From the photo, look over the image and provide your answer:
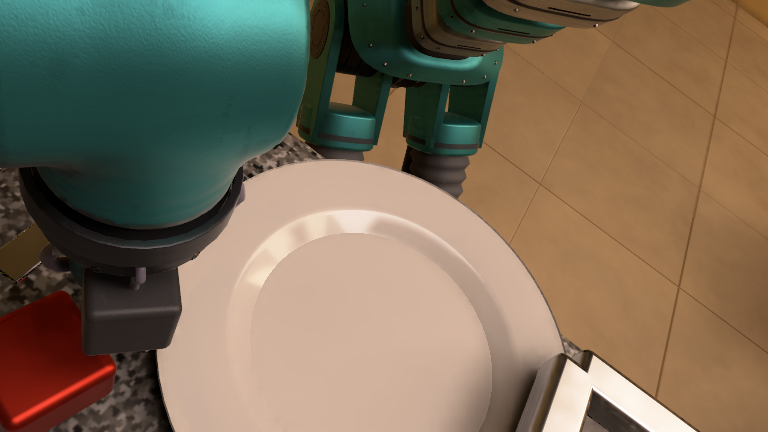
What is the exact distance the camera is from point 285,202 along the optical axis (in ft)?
1.30

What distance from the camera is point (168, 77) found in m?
0.14

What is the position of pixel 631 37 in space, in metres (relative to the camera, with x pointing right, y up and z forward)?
(1.113, 0.803, 2.826)

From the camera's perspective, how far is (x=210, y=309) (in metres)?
0.34

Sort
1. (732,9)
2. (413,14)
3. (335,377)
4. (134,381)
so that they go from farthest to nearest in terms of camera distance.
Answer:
(732,9), (413,14), (335,377), (134,381)

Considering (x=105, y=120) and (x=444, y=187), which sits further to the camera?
(x=444, y=187)

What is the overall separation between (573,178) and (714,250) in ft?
1.91

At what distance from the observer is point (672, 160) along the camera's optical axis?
2399mm

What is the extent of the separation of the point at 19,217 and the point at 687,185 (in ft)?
7.90

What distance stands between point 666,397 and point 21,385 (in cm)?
177.9

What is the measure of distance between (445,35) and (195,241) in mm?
598

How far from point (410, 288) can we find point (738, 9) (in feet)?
12.81

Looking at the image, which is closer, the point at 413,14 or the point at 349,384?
the point at 349,384

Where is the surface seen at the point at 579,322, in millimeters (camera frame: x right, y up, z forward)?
(543, -296, 1746)

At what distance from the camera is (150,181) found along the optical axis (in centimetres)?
16.7

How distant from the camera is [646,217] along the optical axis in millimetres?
2135

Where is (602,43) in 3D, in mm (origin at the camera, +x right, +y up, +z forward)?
(934, 737, 2685)

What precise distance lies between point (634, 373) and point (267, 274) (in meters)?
1.60

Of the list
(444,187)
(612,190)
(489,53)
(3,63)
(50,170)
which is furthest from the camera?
(612,190)

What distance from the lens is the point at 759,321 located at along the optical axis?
2.07m

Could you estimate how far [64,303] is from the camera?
0.959 feet

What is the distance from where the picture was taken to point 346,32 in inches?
32.07

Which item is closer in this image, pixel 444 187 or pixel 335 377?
pixel 335 377
